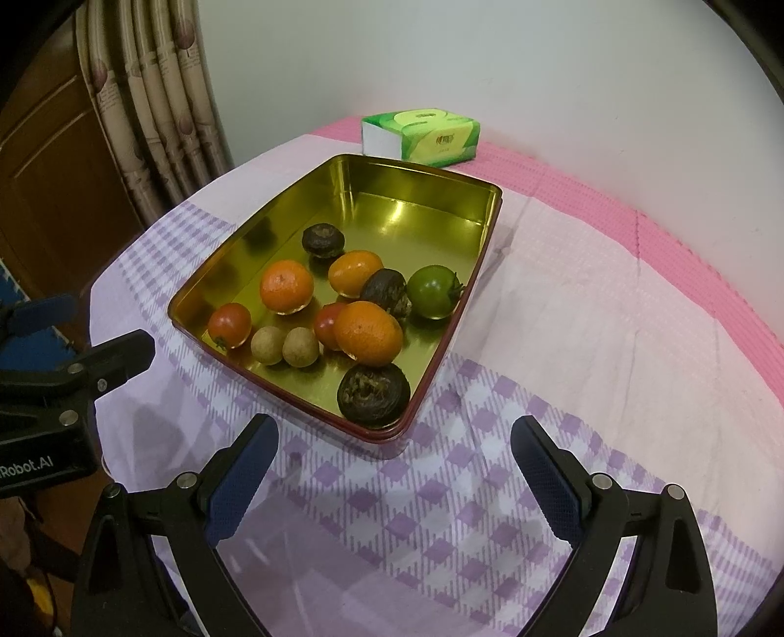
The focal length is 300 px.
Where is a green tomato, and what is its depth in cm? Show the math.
Location: (432, 292)
Endpoints: (421, 317), (444, 266)
Size in pixels = sqrt((444 - 421)^2 + (317 - 266)^2) = 56 px
Real size ≈ 3.7 cm
Distance from the camera = focal length * real size / size in pixels = 300 * 3.7 / 56 = 19.8 cm
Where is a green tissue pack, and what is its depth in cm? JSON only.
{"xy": [420, 135], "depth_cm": 29.8}
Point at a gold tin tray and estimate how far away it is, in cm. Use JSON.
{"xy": [422, 177], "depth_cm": 26.4}
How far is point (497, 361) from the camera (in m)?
0.194
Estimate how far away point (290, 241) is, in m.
0.264
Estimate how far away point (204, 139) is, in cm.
76.1
